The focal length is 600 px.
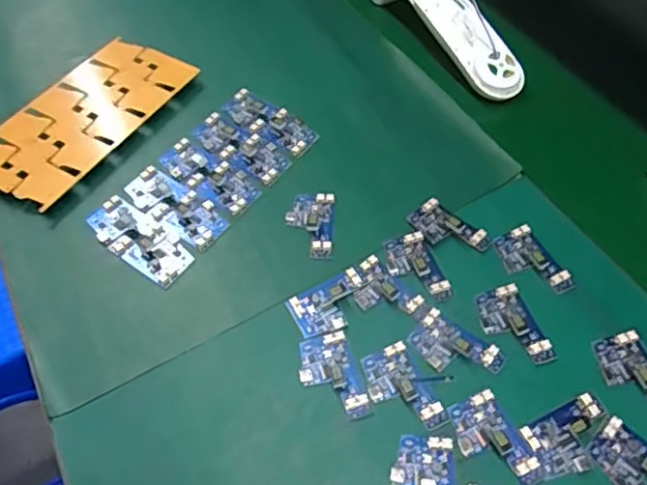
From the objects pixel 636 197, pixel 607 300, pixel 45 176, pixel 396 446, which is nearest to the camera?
pixel 396 446

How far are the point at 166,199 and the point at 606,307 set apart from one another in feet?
1.096

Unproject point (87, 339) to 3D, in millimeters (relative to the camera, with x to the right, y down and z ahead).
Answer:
(-157, 64, 406)

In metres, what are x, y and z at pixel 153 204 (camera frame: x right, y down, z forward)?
(-0.134, -0.030, 0.471)

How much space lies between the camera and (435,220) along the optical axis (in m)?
0.455

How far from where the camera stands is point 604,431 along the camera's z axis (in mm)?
367

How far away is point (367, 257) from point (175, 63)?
272 millimetres

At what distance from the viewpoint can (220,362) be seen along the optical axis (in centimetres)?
39.9

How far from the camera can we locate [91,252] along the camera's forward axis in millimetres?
448

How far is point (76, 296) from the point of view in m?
0.426

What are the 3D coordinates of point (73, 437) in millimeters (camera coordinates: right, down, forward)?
(-151, 117, 372)

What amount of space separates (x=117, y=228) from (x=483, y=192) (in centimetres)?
28.7

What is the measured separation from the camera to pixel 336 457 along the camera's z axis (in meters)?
0.362

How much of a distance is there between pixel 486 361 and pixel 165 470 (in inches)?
8.22

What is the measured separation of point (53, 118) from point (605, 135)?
1.598 ft

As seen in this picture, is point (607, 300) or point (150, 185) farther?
point (150, 185)

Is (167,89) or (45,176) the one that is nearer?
(45,176)

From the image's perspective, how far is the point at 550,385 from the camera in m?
0.384

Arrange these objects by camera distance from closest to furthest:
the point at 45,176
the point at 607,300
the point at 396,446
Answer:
the point at 396,446, the point at 607,300, the point at 45,176

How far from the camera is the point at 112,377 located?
0.391 m

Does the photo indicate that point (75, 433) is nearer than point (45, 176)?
Yes

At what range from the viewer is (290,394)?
38.5 centimetres

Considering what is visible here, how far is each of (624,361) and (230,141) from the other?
340 mm
